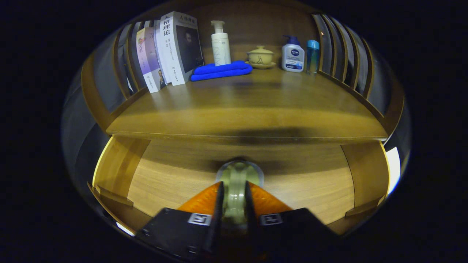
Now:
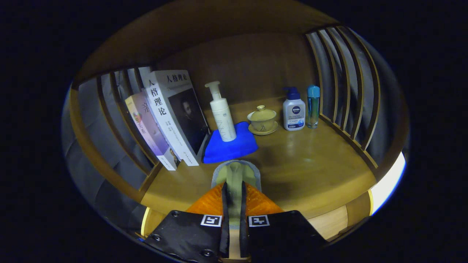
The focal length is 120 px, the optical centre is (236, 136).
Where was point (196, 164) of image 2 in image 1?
[182, 82]
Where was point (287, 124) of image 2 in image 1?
[285, 63]
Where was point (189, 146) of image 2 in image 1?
[181, 63]
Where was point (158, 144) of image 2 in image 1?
[150, 61]
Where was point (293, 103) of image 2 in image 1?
[292, 46]
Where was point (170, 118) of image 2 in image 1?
[171, 36]
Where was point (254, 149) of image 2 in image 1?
[248, 70]
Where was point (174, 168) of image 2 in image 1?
[157, 90]
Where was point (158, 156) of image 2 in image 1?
[145, 75]
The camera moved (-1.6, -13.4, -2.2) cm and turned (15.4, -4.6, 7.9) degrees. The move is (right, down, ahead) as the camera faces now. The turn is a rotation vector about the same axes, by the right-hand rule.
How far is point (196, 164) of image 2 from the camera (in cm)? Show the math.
Match in image 1: (182, 82)
Lens distortion: too large to triangulate
Depth by eye ~ 28.6 cm
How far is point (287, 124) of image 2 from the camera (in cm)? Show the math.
Match in image 1: (285, 63)
Lens distortion: too large to triangulate
Depth by eye ~ 31.2 cm
